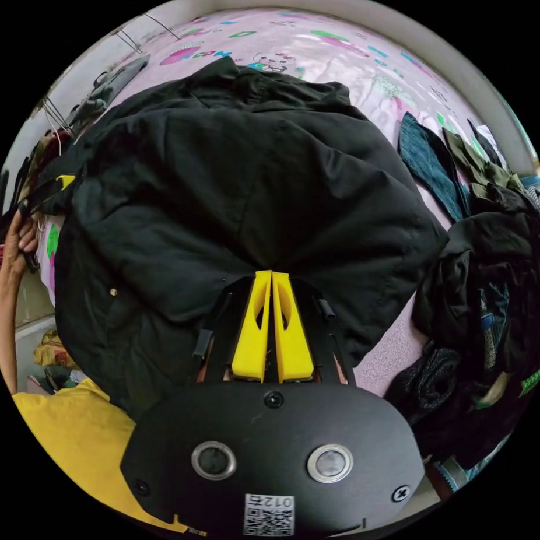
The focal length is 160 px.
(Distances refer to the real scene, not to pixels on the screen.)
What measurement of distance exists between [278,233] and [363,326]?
0.127 metres

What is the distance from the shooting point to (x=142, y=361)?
17.9cm

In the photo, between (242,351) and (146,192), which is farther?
(146,192)

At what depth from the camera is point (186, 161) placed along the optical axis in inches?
5.37

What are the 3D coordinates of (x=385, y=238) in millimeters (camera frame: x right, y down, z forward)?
(112, -31, 133)

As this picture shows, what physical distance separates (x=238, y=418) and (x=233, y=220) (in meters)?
0.150

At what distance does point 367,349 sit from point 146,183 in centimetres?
32.2

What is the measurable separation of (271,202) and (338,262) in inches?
3.32

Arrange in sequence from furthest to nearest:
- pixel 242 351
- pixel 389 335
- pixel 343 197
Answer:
pixel 389 335 → pixel 343 197 → pixel 242 351

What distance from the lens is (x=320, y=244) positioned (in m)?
0.146

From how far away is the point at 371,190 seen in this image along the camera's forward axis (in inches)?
5.03

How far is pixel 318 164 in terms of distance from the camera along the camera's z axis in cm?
13.0

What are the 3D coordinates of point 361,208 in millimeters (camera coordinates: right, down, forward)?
(85, -57, 133)

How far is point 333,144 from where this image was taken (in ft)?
0.479

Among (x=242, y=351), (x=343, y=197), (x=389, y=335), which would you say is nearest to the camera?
(x=242, y=351)

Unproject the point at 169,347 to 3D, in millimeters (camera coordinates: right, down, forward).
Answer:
(-131, 101, 176)

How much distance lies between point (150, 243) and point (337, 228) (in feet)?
0.645

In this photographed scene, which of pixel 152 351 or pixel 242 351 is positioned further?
pixel 152 351

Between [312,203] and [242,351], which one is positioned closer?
[242,351]

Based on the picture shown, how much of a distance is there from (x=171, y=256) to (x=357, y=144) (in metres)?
0.251

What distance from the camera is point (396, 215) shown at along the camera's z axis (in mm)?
129

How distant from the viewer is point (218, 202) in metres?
0.148

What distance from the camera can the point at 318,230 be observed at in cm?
14.5
